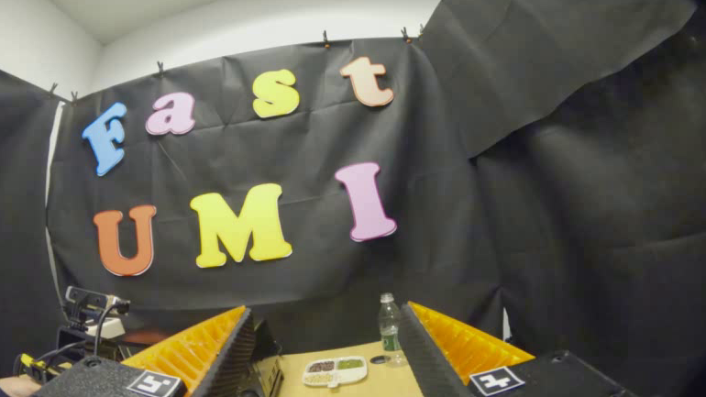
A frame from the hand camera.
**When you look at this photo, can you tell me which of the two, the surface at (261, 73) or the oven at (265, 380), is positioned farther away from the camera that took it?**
surface at (261, 73)

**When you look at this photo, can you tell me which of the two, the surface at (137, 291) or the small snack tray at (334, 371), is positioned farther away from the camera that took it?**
surface at (137, 291)

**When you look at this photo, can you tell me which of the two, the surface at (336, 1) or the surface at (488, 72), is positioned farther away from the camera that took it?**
surface at (336, 1)

